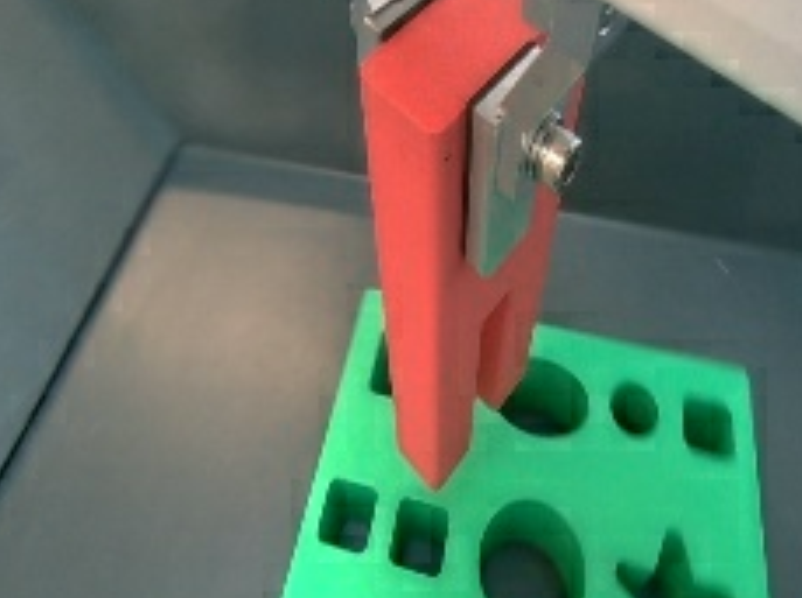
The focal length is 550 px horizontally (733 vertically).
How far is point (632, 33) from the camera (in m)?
0.358
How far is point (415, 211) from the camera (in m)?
0.131
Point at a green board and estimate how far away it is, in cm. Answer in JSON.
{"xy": [590, 578], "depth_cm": 26.8}
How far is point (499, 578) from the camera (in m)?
0.315
